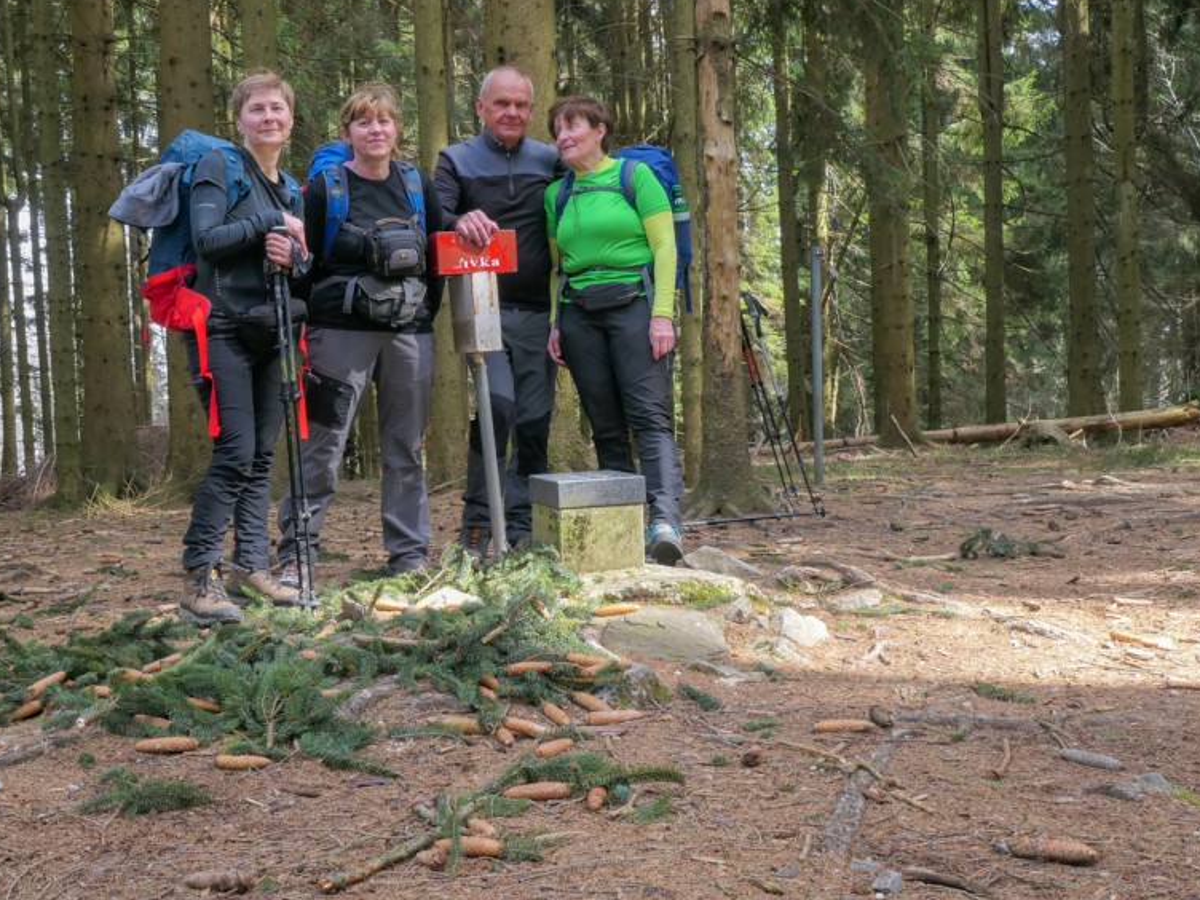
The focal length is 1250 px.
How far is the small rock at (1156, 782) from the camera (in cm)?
351.2
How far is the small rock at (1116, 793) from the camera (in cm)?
345.3
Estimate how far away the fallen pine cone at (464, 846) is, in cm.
311.0
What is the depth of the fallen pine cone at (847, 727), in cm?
402.7
